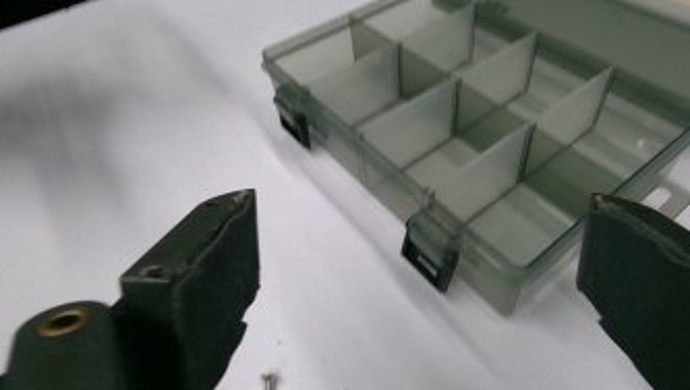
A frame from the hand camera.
### What's the depth to point (x=272, y=328)? (in m) Round it.
Close to 0.20 m.

### Would point (x=639, y=268) be more than 0.03 m from the camera in this shot?
Yes.

### How much distance separates the camera from point (x=189, y=177)? (in m) Round it.
Estimated at 0.27 m.

### What distance separates point (x=653, y=142) from the camera? (in m) Round it.
Its depth is about 0.23 m.

